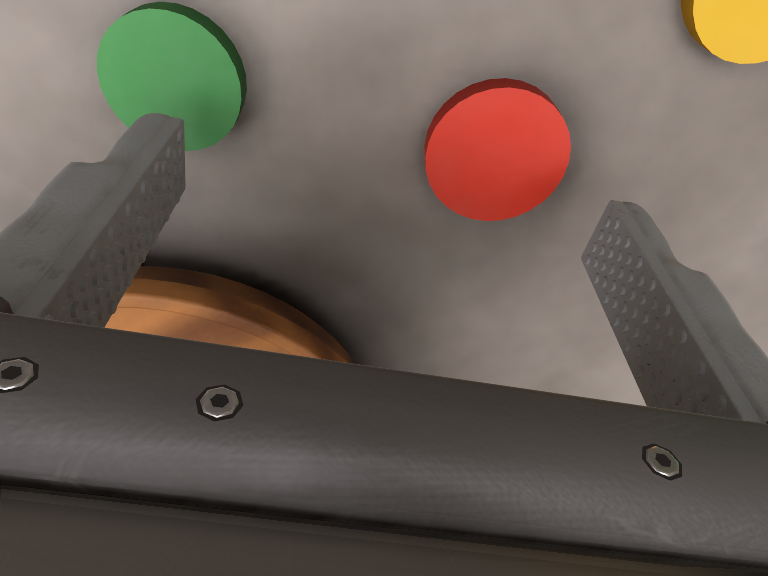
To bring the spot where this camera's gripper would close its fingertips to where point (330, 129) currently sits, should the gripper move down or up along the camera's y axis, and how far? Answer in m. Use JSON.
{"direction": "up", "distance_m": 0.024}

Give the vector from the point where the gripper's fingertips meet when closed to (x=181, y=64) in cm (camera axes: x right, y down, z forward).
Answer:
(-6.0, -3.7, 0.6)

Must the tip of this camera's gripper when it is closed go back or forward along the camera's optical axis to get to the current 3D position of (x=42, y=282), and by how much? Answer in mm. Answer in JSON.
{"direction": "back", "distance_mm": 64}

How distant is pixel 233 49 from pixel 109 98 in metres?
0.039

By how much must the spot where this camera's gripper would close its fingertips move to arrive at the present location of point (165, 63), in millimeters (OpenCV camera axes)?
(-64, -37, 6)

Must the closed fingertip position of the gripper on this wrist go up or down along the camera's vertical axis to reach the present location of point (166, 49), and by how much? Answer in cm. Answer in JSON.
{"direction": "up", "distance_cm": 4.0}

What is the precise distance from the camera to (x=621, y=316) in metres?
0.136

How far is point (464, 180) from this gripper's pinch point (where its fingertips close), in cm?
3.6

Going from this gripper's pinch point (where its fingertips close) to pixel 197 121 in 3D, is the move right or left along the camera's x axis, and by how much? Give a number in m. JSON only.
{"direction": "left", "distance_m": 0.059}

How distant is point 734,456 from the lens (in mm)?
68

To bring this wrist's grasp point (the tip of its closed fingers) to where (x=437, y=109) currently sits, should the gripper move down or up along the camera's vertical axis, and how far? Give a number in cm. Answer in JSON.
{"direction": "up", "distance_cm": 2.9}

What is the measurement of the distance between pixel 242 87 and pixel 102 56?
0.038 m

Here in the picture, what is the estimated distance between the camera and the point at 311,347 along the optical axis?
7.76 inches

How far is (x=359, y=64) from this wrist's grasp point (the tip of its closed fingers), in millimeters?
43

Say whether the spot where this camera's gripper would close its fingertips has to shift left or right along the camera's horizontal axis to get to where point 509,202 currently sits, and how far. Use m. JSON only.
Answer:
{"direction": "right", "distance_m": 0.037}

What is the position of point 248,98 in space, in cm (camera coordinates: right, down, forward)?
(-4.1, -5.7, 17.1)

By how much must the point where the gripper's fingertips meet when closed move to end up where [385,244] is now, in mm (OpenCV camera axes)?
(-3, 10, 53)

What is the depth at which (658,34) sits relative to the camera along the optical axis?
0.158 meters

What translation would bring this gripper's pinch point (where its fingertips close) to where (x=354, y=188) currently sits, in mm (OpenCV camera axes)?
(-14, -8, 39)

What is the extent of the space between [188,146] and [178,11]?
0.124ft
